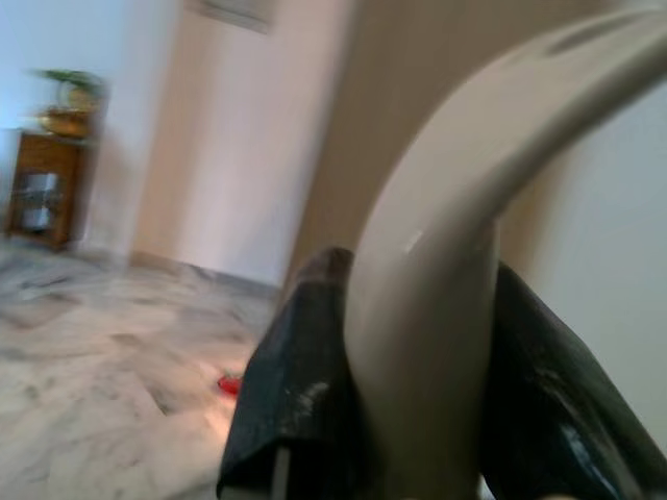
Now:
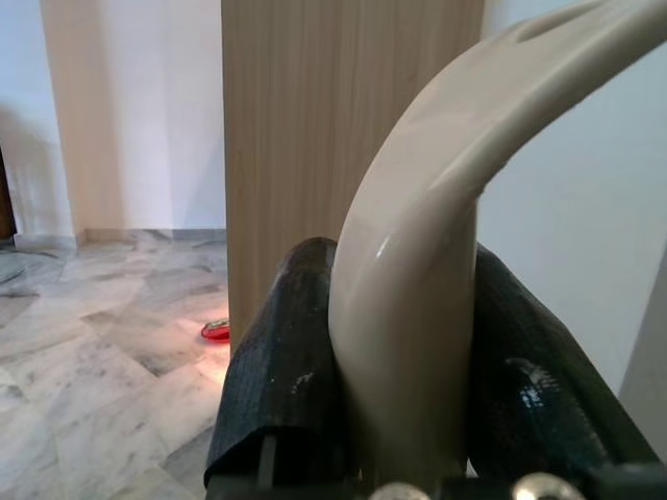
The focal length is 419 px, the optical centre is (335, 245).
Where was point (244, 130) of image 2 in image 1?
[321, 206]
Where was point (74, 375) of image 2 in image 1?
[88, 391]
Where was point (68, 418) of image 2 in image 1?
[71, 434]
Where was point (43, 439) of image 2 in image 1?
[42, 449]
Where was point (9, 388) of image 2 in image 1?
[28, 387]
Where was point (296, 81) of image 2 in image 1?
[379, 174]
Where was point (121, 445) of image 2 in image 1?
[112, 478]
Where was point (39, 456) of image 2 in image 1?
[32, 467]
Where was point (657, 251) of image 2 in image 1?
out of view
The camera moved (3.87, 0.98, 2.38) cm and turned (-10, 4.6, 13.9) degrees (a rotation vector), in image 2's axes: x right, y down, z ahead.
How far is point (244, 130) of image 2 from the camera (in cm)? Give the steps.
In image 1: (321, 206)
Lens distortion: small
With the camera's turn undone = (321, 206) rotated by (10, -4.6, -13.9) degrees = (268, 139)
Shift in x = 268 − 244 = 24 px
Pixels from centre = 268 − 335 = -67 px
Depth = (focal length × move right − pixels from centre × move ahead) / shift = (419 × 3.87 − (-67) × 2.38) / 24 = (1621.53 − (-159.46)) / 24 = 1780.99 / 24 = 74.2 cm
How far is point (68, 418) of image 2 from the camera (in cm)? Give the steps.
In image 1: (71, 434)
Lens distortion: small
With the camera's turn undone = (71, 434) rotated by (10, -4.6, -13.9) degrees = (88, 418)
Shift in x = 88 − 68 = 20 px
Pixels from centre = 88 − 335 = -247 px
Depth = (focal length × move right − pixels from centre × move ahead) / shift = (419 × 3.87 − (-247) × 2.38) / 20 = (1621.53 − (-587.86)) / 20 = 2209.39 / 20 = 110.5 cm
